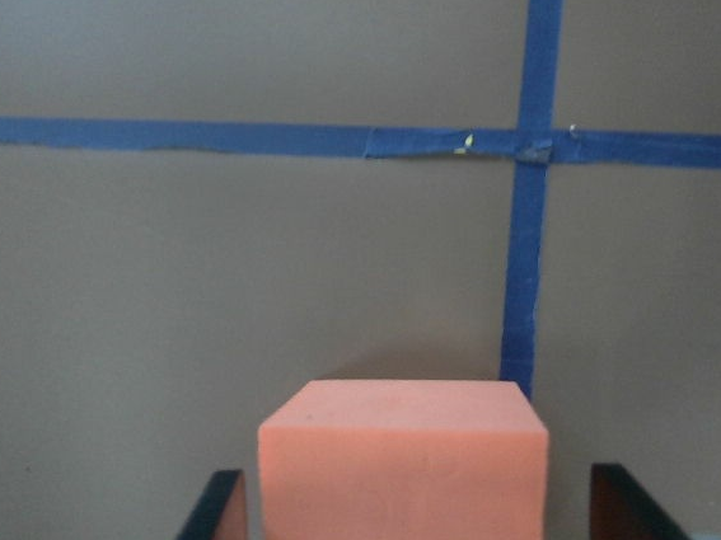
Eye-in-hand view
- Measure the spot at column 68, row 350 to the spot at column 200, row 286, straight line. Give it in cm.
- My estimate is 5.0 cm.
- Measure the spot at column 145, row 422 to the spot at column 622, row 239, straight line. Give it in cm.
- My estimate is 16.0 cm.
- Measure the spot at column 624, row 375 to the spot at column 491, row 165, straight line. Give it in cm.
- My estimate is 7.4 cm.
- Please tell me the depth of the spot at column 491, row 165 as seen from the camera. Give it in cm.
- Its depth is about 18.0 cm.
